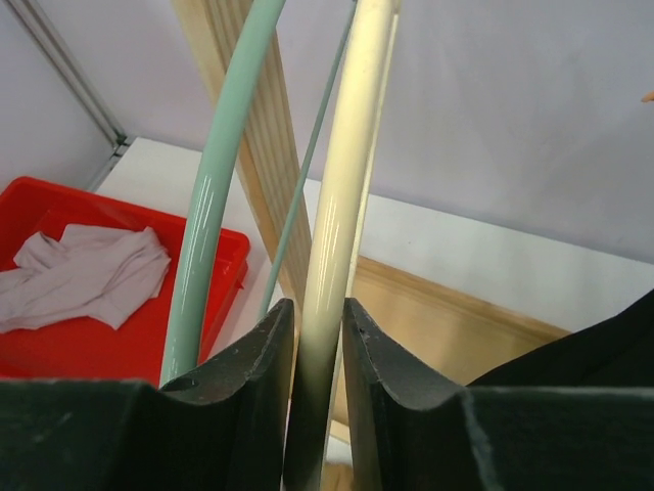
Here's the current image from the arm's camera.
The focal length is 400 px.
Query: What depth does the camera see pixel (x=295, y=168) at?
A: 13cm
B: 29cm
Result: B
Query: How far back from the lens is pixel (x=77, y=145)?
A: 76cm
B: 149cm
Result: A
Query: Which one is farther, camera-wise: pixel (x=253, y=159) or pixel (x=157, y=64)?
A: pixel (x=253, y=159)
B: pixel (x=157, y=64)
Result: B
